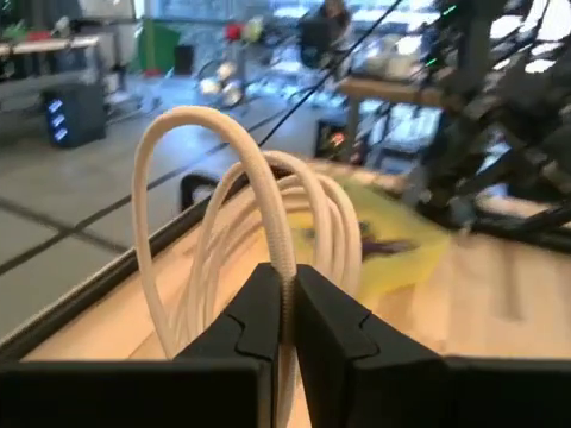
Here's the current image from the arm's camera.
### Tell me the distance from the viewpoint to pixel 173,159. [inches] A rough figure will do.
About 131 in.

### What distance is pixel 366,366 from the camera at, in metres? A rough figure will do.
About 0.06 m.

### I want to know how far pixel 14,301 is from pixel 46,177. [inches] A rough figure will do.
About 58 in.

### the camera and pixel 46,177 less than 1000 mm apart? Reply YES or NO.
NO.

